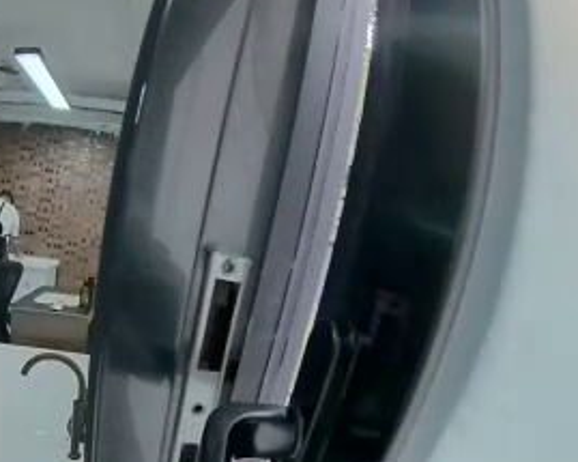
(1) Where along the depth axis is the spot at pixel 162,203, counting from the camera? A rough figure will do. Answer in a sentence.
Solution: I'd say 130 mm.
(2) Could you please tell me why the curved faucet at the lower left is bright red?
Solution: The faucet is actually dark, not bright red.
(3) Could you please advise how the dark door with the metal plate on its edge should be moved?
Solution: Slowly, keeping fingers clear of the edge.
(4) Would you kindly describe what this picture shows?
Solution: A tilted close-up shows a dark door or frame edge with a metal plate, with a room containing a faucet, a counter and a brownish tiled or brick wall visible to the left.
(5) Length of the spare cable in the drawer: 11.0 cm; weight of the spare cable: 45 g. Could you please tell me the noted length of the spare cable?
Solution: The spare cable's noted length is 11.0 cm.
